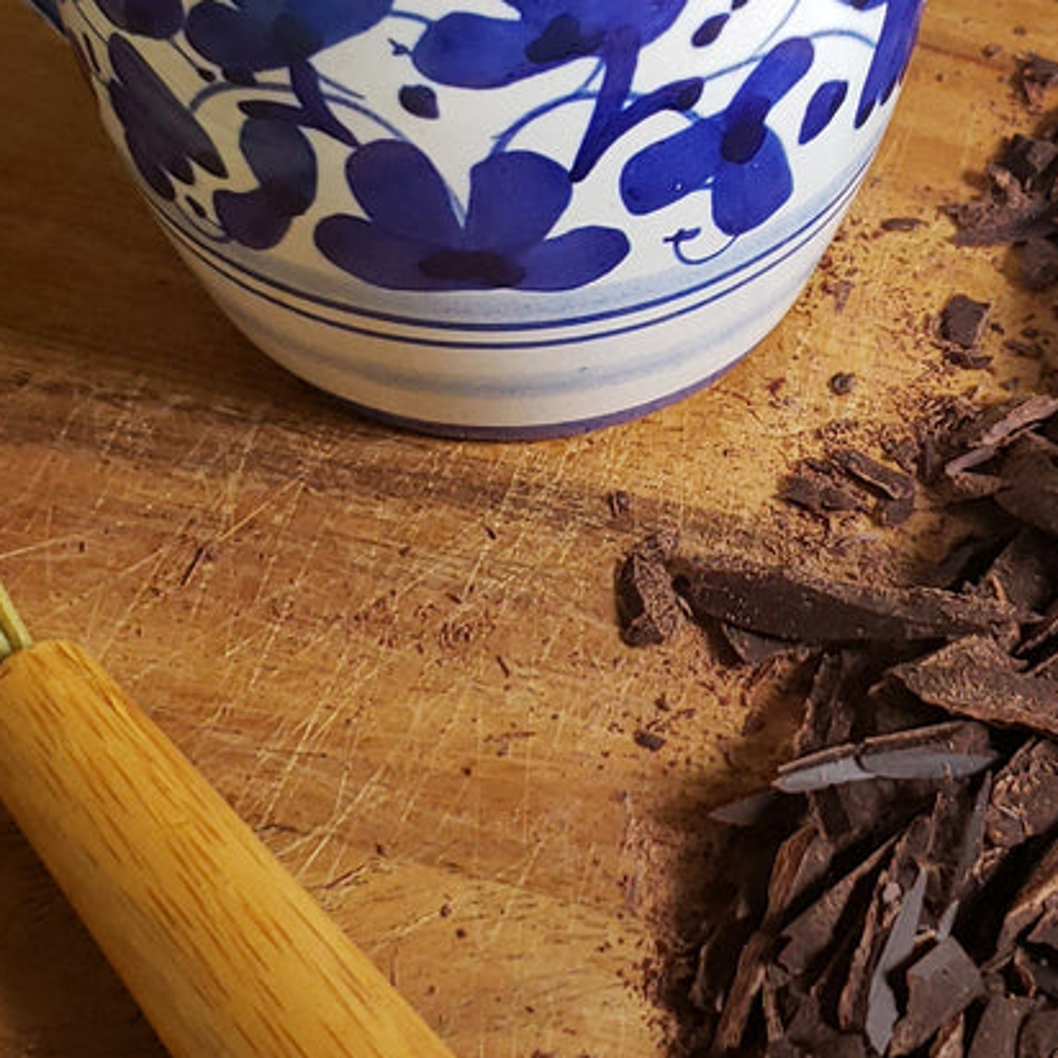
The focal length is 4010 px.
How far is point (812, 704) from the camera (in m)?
0.40
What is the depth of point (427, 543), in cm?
41.4
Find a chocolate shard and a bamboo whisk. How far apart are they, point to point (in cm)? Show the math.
Chocolate shard: pixel (823, 604), depth ≈ 40.0 cm
Bamboo whisk: pixel (57, 733), depth ≈ 37.8 cm
Gap in the image plane ≈ 7.4 cm
Depth gap = 40.0 - 37.8 = 2.2 cm
Total distance = √(gap in the image plane² + depth gap²) = √(7.4² + 2.2²) = 7.7 cm
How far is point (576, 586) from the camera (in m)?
0.41
